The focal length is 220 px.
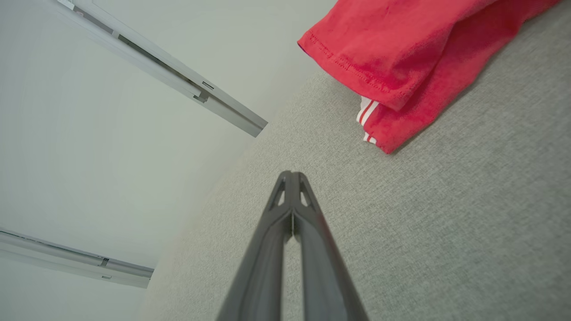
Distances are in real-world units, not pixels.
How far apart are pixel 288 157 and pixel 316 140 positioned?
4.8 cm

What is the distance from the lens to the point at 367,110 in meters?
0.19

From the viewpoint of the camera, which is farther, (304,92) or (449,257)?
(304,92)

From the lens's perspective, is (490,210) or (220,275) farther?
(220,275)

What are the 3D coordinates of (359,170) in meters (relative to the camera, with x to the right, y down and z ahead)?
(0.064, 0.009, 0.190)

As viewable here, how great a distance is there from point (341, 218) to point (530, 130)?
12.8cm

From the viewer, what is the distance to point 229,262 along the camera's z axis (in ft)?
0.93

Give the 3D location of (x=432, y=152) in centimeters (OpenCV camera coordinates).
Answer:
(10.1, -0.6, 15.0)

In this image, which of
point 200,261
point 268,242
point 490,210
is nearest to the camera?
point 268,242

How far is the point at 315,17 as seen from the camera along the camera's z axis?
0.62 meters

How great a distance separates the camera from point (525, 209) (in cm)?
10.4

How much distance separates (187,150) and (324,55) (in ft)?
2.26

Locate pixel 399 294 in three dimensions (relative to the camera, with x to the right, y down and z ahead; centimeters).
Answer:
(6.8, 8.0, 13.1)

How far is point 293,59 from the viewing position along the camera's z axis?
67.3cm

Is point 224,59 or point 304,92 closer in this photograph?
point 304,92

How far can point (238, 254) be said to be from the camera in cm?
27.2

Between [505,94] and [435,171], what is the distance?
62mm

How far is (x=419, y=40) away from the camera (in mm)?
137

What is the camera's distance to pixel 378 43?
0.535 ft

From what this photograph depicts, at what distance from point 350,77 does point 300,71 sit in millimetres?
554

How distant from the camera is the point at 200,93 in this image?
68.3 cm

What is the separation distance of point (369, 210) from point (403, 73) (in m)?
0.10

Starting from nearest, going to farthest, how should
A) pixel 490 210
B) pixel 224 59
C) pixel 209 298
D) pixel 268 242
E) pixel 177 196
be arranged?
pixel 268 242
pixel 490 210
pixel 209 298
pixel 224 59
pixel 177 196
